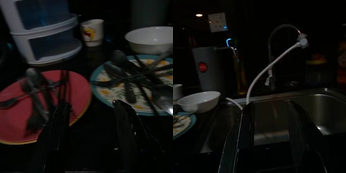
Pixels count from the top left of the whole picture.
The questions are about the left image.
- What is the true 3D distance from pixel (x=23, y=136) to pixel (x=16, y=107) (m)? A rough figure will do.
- 0.09 metres
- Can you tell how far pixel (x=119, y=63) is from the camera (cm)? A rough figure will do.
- 36 centimetres
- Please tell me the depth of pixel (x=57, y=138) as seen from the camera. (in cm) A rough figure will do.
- 7 centimetres
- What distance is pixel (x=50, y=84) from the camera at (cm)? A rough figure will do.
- 35 centimetres
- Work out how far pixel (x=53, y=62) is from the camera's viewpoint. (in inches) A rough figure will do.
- 19 inches
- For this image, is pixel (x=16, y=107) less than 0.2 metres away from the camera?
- nope
